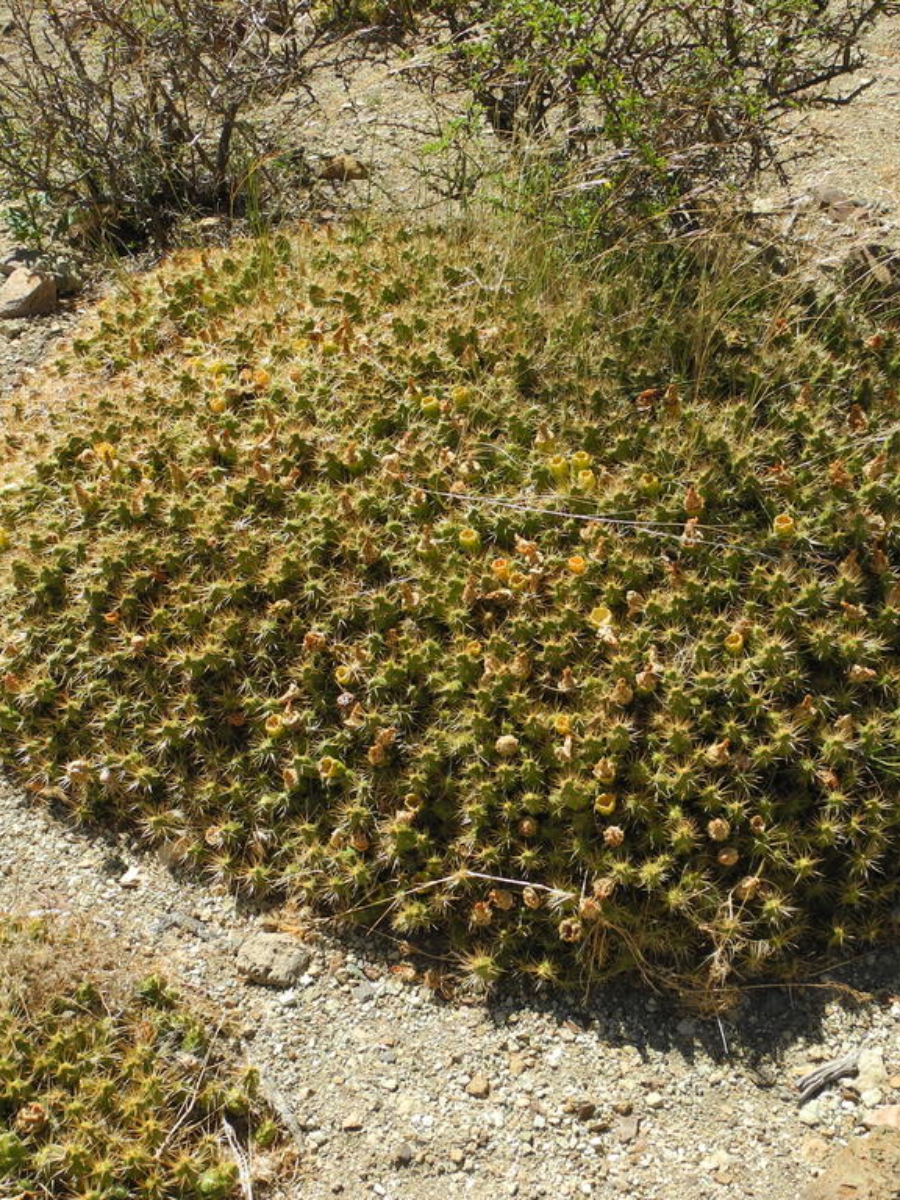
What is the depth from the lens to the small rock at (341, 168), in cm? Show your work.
Opposite edges: (318, 169), (368, 167)
Physical span across the line of sight ≈ 14.0 cm
Span in pixels = √((368 − 318)² + (169 − 167)²) = 50 px
Focal length ≈ 1290 px
Depth = focal length × physical span ÷ span in pixels = 1290 × 14.0 ÷ 50 = 361.2 cm
